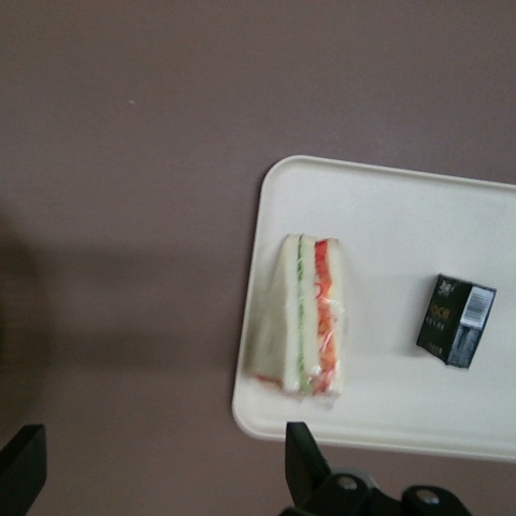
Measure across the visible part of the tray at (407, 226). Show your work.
Physical size ~ 26.8 cm
Edge pixels: (397, 450), (423, 173)
Apparent size = sqrt((423 - 397)**2 + (450 - 173)**2) = 278 px
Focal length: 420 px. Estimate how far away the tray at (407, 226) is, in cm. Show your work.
Depth = focal length * physical size / apparent size = 420 * 26.8 / 278 = 40.5 cm
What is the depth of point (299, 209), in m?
0.378
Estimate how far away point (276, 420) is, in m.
0.401
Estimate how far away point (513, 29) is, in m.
0.368
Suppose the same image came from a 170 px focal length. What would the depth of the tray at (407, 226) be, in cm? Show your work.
Depth = focal length * physical size / apparent size = 170 * 26.8 / 278 = 16.4 cm
